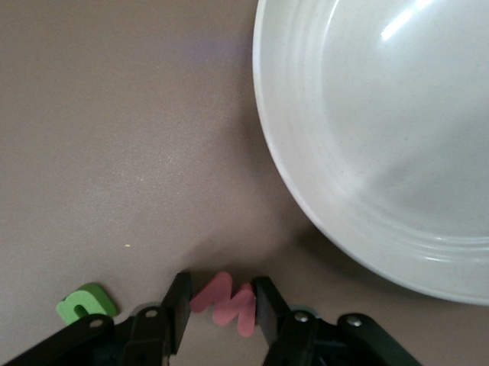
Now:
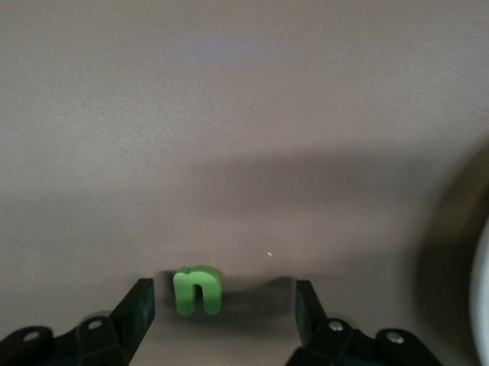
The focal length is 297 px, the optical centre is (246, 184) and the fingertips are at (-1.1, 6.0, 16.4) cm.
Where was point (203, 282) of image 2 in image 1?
[82, 301]
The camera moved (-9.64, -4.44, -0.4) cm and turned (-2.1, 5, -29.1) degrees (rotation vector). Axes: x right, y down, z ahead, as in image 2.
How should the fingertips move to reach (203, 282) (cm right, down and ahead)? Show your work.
Same point in image 1: (82, 301)
Lens distortion: small
Corrected for the turn = (82, 301) rotated by (2.1, -5, 29.1) degrees = (12, 190)
Disparity in x = 12 - 203 = -191 px
Pixels from centre = 12 - 246 = -234 px
Depth = (focal length * move right - pixels from centre * move ahead) / disparity = (297 * (-9.64) - (-234) * (-0.4)) / (-191) = (-2863.08 - 93.6) / (-191) = -2956.68 / (-191) = 15.5 cm
Right of the camera = (x - centre x) * depth / focal length = (203 - 246) * 15.5 / 297 = -2.2 cm
Down from the camera = (y - centre y) * depth / focal length = (282 - 184) * 15.5 / 297 = 5.1 cm
Offset = (right, down, depth) - fingertips = (-2.2, 5.1, 15.5) - (-1.1, 6.0, 16.4) = (-1.1, -0.9, -0.9) cm
Would closing now pinch that exact spot? yes
